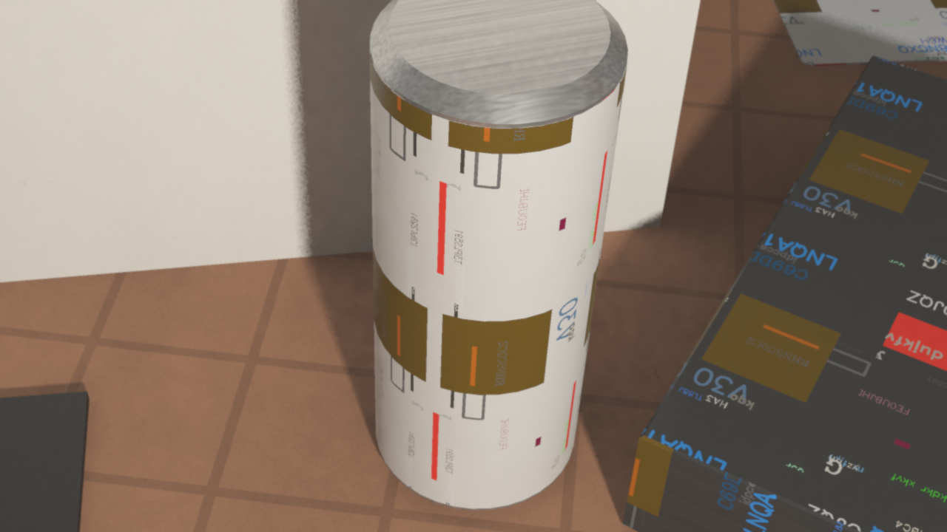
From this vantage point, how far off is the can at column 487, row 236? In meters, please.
Relative to the camera, the can at column 487, row 236 sits at a depth of 0.294 meters.

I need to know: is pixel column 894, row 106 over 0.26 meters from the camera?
yep

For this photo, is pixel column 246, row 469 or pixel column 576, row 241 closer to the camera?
Measured from the camera, the closer of pixel column 246, row 469 and pixel column 576, row 241 is pixel column 576, row 241.

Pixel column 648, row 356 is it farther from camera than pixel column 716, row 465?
yep

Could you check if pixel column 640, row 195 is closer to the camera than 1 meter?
yep

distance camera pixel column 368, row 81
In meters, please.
The depth of pixel column 368, row 81 is 0.388 meters.

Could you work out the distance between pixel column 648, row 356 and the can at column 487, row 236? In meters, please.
Pixel column 648, row 356 and the can at column 487, row 236 are 0.127 meters apart.

